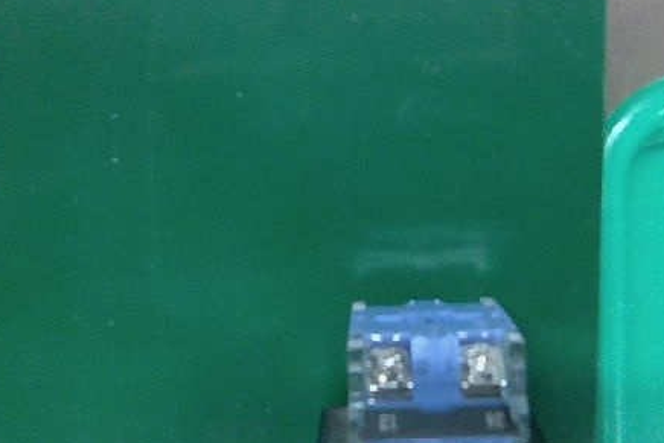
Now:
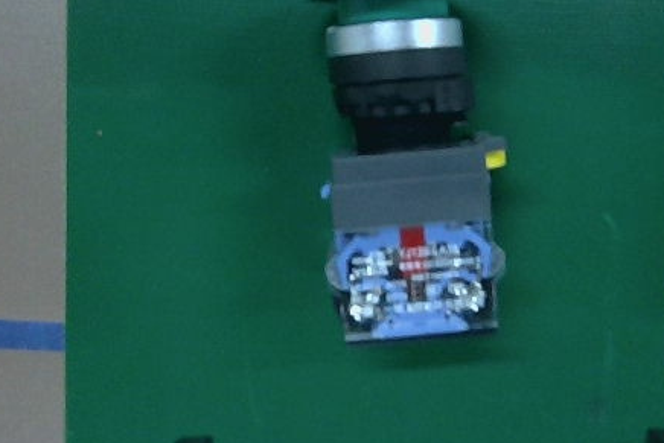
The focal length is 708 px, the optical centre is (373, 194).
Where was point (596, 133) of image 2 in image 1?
[483, 277]
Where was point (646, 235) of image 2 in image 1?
[545, 379]
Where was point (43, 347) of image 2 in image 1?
out of view
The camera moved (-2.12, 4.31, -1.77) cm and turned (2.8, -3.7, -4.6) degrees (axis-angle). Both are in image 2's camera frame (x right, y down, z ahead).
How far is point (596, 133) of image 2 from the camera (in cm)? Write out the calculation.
In image 1: (483, 277)
Lens distortion: small
Without the rotation = (483, 277) rotated by (-2.8, 3.7, 4.6) degrees = (523, 324)
Shift in y = 324 − 133 = 191 px
Pixels from centre = 324 − 194 = 130 px
Depth = (focal length × move down − pixels from centre × move ahead) ÷ shift = (708 × 4.31 − 130 × (-1.77)) ÷ 191 = (3051.48 − (-230.1)) ÷ 191 = 3281.58 ÷ 191 = 17.2 cm
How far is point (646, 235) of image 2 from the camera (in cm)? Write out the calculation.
In image 1: (545, 379)
Lens distortion: small
Without the rotation = (545, 379) rotated by (-2.8, 3.7, 4.6) degrees = (580, 436)
Shift in y = 436 − 235 = 201 px
Pixels from centre = 436 − 194 = 242 px
Depth = (focal length × move down − pixels from centre × move ahead) ÷ shift = (708 × 4.31 − 242 × (-1.77)) ÷ 201 = (3051.48 − (-428.34)) ÷ 201 = 3479.82 ÷ 201 = 17.3 cm
